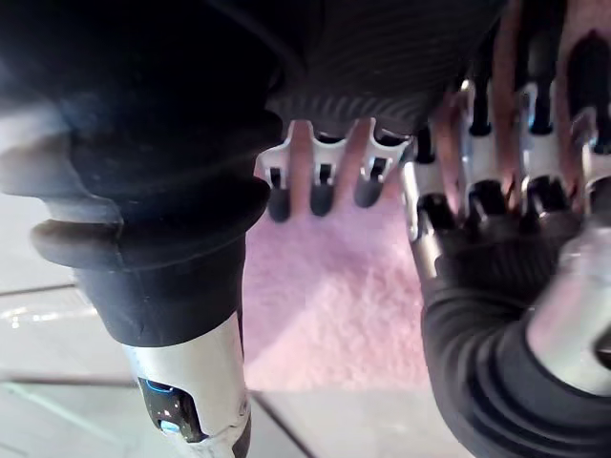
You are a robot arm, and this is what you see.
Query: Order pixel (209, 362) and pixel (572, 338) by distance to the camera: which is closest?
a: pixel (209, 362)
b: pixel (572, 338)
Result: b
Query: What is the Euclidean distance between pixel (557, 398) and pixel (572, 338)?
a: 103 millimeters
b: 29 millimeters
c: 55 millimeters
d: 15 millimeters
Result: d
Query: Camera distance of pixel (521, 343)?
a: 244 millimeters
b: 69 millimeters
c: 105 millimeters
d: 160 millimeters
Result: b
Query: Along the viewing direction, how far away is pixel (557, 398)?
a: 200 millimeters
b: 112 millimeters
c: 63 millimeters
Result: c
